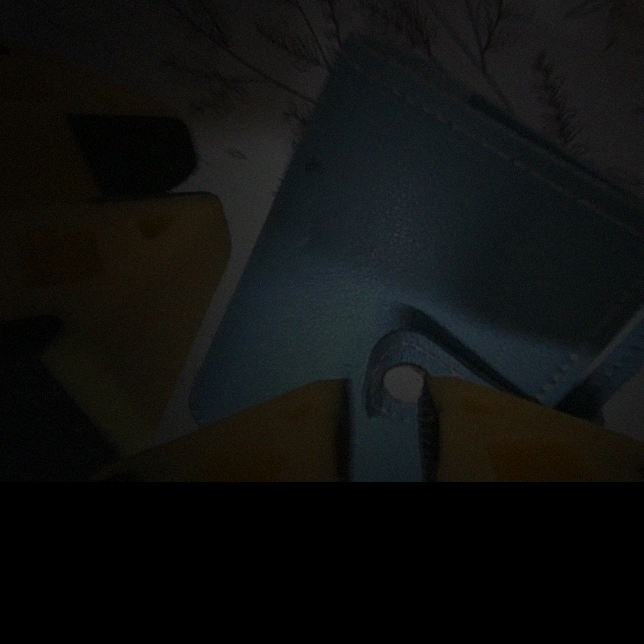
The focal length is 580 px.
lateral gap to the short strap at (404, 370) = right: 0.4 centimeters
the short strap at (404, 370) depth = 11.2 centimeters
